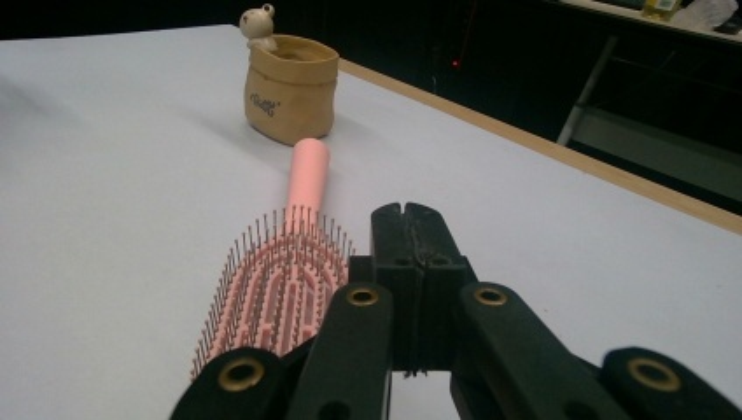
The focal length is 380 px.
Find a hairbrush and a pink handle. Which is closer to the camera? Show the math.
Hairbrush: at (284, 273), depth ≈ 20.6 cm
Pink handle: at (310, 161), depth ≈ 27.7 cm
Comparison: 20.6 < 27.7
Answer: hairbrush
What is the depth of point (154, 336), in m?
0.181
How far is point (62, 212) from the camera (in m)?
0.238
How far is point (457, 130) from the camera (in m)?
0.429
